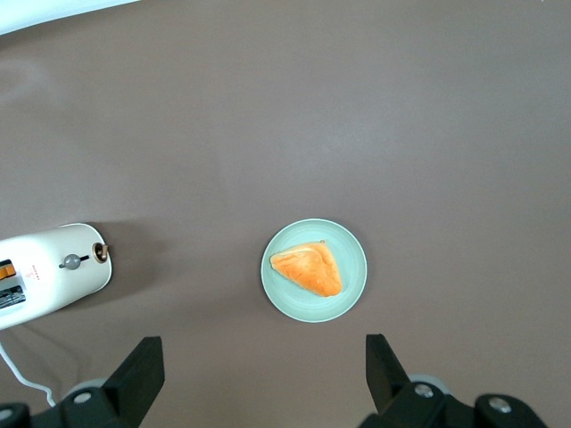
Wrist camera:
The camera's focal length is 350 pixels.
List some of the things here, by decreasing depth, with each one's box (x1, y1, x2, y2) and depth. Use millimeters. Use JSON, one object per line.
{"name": "light green plate", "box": [261, 218, 367, 323], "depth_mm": 660}
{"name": "bread slice", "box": [270, 241, 343, 297], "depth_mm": 622}
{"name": "white toaster", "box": [0, 223, 112, 330], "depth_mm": 507}

